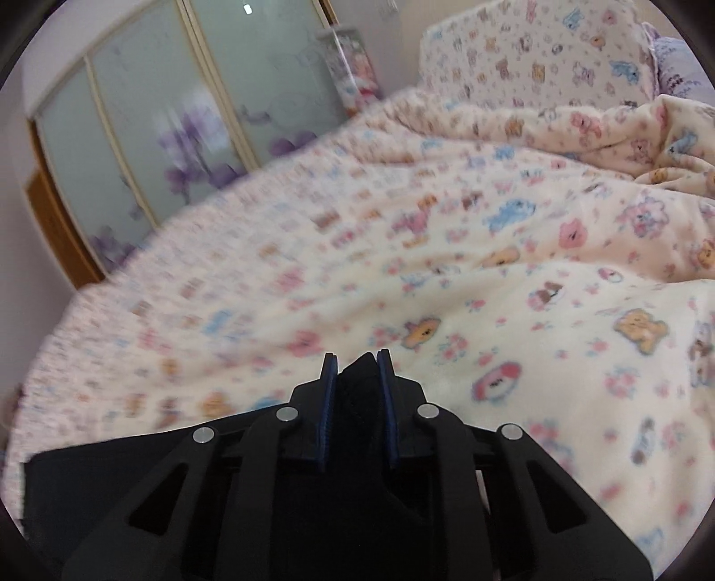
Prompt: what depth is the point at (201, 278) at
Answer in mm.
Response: Looks like 376 mm.

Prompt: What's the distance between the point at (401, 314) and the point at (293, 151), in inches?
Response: Straight line: 71.0 in.

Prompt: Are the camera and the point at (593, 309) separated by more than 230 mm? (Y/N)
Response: N

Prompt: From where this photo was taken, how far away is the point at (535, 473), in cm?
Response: 5.0 cm or so.

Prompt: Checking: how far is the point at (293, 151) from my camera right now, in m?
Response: 1.638 m or so.

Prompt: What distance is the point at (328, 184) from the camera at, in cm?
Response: I'd say 47.6 cm.

